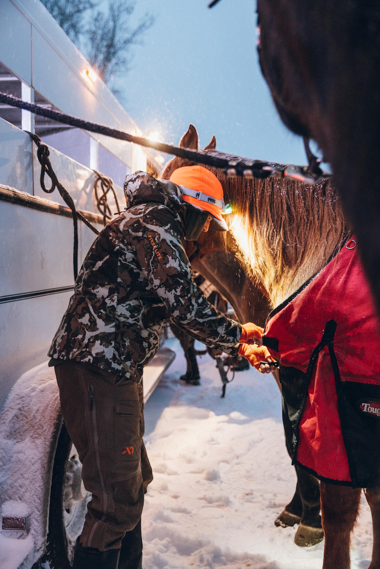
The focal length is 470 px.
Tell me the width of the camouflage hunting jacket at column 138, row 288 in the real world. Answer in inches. 24.9
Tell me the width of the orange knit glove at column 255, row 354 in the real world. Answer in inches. 3.5
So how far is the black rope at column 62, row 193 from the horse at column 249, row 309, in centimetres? 107.8
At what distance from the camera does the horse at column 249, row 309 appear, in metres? 2.334
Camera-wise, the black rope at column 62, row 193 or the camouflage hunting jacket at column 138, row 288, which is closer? camouflage hunting jacket
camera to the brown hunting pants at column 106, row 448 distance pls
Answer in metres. 1.698
